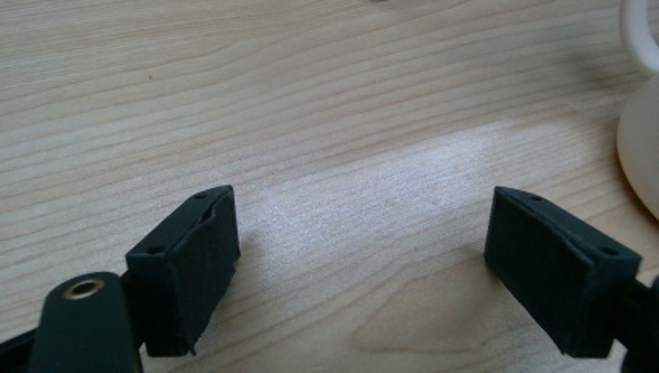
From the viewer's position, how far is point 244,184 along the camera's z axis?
0.378ft

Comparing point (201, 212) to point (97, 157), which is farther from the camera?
point (97, 157)

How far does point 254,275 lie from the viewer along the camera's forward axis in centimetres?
10.0

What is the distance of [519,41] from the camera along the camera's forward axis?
15.2 centimetres

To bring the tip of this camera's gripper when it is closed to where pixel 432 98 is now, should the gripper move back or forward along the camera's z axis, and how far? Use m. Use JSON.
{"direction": "forward", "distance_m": 0.021}

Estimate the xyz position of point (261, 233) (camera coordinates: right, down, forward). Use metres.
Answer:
(-0.021, 0.015, 0.107)

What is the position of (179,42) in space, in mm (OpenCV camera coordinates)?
(-67, -64, 149)

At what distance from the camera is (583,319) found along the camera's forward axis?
6.2 cm

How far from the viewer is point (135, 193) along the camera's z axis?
0.11m

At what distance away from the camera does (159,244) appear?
62mm

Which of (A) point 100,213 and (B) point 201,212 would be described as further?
(A) point 100,213

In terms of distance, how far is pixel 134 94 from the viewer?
0.13 meters

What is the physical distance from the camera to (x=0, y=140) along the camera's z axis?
0.12m

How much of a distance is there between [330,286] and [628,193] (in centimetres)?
10.6

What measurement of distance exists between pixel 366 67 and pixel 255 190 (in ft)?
0.23

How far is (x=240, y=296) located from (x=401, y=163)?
2.70 inches

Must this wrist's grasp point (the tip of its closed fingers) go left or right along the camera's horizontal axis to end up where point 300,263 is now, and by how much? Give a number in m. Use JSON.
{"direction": "left", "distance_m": 0.018}

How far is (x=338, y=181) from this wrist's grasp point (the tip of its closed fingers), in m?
0.01

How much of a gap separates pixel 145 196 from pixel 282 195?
46 millimetres

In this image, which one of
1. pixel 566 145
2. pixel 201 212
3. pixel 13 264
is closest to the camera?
pixel 201 212

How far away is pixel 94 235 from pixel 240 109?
65mm

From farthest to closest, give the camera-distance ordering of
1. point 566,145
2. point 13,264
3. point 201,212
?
point 566,145
point 13,264
point 201,212

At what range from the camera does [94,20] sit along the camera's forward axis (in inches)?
6.14

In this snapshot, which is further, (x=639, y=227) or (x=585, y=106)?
(x=585, y=106)

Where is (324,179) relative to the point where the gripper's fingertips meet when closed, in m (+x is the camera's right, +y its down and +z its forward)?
(-0.012, -0.010, 0.003)

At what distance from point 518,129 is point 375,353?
9.6 centimetres

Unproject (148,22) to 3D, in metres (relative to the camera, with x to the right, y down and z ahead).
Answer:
(-0.084, -0.077, 0.156)
